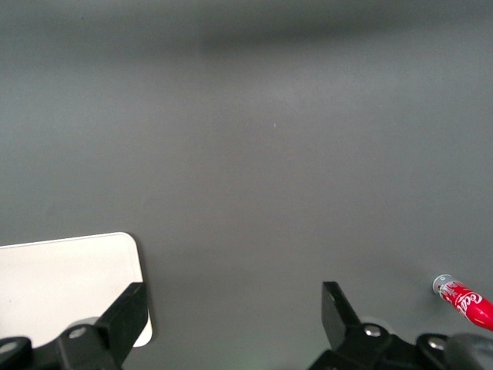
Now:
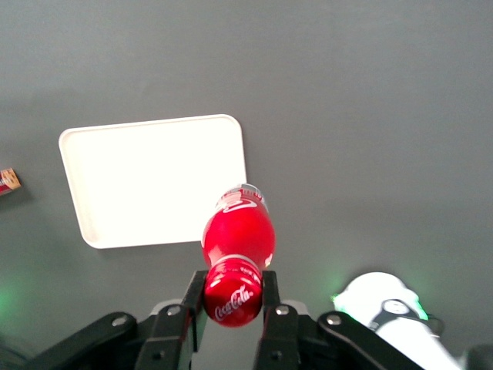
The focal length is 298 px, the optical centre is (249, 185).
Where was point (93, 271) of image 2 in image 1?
out of view
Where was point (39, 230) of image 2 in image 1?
out of view
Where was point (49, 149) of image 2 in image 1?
out of view
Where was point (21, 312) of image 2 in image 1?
out of view
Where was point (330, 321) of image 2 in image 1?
on the gripper
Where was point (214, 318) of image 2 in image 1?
moved
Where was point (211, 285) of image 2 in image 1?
moved
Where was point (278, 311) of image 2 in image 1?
on the gripper
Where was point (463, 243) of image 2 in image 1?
hidden
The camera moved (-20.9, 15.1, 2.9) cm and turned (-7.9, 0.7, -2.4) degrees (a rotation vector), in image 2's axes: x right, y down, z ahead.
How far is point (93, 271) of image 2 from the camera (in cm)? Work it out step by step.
Same point in image 1: out of view, so can't triangulate
Depth ≈ 65.3 cm
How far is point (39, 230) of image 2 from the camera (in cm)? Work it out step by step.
Same point in image 1: out of view, so can't triangulate
Depth ≈ 62.9 cm
